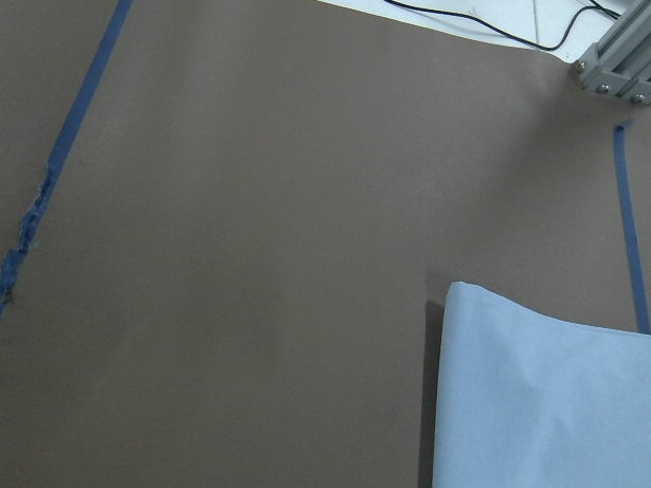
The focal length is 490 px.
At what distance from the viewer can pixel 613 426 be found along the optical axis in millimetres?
303

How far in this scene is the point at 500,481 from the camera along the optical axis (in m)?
0.275

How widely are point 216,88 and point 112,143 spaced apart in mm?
82

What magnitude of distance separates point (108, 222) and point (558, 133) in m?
0.341

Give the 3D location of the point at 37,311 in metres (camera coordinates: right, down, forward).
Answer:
(-0.157, 0.037, 0.268)

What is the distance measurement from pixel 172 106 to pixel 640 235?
354 millimetres

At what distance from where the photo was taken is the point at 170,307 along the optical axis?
0.926 feet

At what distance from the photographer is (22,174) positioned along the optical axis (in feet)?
0.977

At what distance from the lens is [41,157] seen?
305 mm

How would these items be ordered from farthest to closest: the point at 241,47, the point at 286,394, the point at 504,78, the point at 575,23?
the point at 575,23 > the point at 504,78 > the point at 241,47 > the point at 286,394

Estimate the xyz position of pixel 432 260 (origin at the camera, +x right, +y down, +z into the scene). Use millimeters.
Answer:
(71, 11, 327)

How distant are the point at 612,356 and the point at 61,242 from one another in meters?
0.352

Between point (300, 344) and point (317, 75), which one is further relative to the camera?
point (317, 75)

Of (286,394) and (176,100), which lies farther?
(176,100)

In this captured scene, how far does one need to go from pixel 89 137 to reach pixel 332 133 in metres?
0.162

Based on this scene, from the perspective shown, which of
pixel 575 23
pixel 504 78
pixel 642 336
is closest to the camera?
pixel 642 336

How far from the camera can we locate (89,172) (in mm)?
306

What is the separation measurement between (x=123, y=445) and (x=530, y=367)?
0.241 metres

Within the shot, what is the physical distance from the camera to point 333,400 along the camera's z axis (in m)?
0.278

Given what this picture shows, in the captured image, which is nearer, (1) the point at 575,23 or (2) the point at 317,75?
(2) the point at 317,75

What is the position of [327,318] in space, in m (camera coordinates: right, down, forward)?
(0.001, 0.045, 0.297)

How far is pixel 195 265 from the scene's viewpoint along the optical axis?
0.295 metres

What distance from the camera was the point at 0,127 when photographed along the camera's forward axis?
0.307 m
